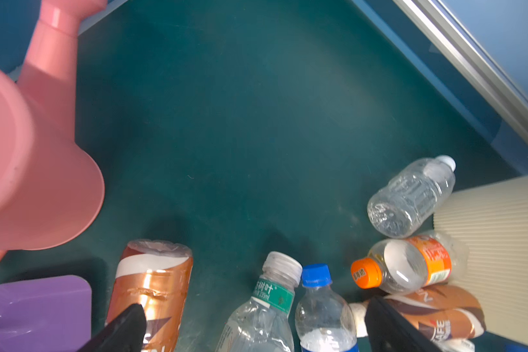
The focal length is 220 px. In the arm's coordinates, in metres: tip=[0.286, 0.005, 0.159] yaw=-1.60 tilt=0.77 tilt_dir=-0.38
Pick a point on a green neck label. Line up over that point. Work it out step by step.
Green neck label: pixel (269, 292)
Spot straight below the gripper: (205, 268)
Error right in the picture: about 0.058 m
Error up in the picture: about -0.019 m
Picture right, in the arm's axes = (cos(yaw), sin(yaw)) = (cos(-1.60), sin(-1.60)) = (-0.029, -1.000)
Picture up, in the arm's axes = (-sin(yaw), cos(yaw)) = (1.000, -0.029)
Move = error right * picture right + error up * picture up = 0.058 * (-0.029, -1.000) + (-0.019) * (1.000, -0.029) = (-0.021, -0.057) m
New position = tip + move = (0.286, 0.005) + (-0.021, -0.057) = (0.265, -0.052) m
Length of the move = sqrt((-0.021)^2 + (-0.057)^2) = 0.061 m
Lined up to begin with (within 0.02 m)? 0.061 >= 0.02, so no
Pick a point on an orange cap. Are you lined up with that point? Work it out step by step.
Orange cap: pixel (366, 272)
Spot straight below the gripper: (205, 268)
Error right in the picture: about 0.172 m
Error up in the picture: about -0.006 m
Picture right, in the arm's axes = (cos(yaw), sin(yaw)) = (cos(-1.60), sin(-1.60)) = (-0.029, -1.000)
Picture up, in the arm's axes = (-sin(yaw), cos(yaw)) = (1.000, -0.029)
Move = error right * picture right + error up * picture up = 0.172 * (-0.029, -1.000) + (-0.006) * (1.000, -0.029) = (-0.011, -0.172) m
New position = tip + move = (0.286, 0.005) + (-0.011, -0.172) = (0.275, -0.167) m
Length of the move = sqrt((-0.011)^2 + (-0.172)^2) = 0.172 m
Lined up (within 0.02 m)? 0.172 >= 0.02, so no
